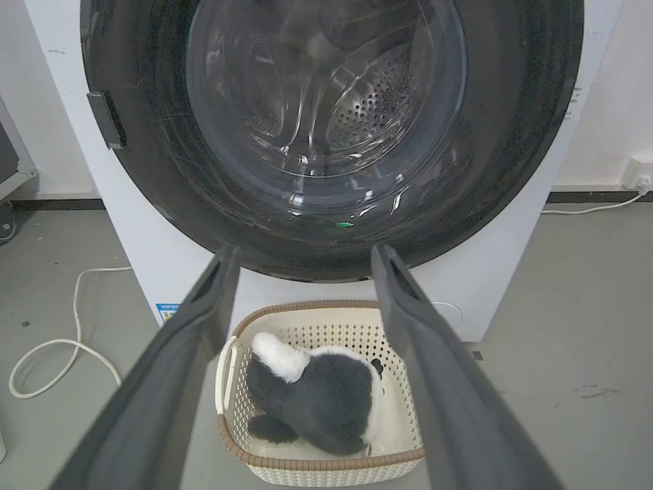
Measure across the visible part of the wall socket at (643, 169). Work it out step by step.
Real size ≈ 9.8 cm
Endpoints: (636, 189), (649, 157)
Apparent size = √((649 − 636)² + (189 − 157)²) = 35 px
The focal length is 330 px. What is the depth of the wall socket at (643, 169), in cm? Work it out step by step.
Distance = focal length × real size ÷ apparent size = 330 × 9.8 ÷ 35 = 92.4 cm
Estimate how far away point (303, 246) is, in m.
0.436
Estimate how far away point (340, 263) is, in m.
0.445
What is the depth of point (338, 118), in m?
0.415
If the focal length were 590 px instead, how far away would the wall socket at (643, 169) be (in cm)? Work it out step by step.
Distance = focal length × real size ÷ apparent size = 590 × 9.8 ÷ 35 = 165.2 cm
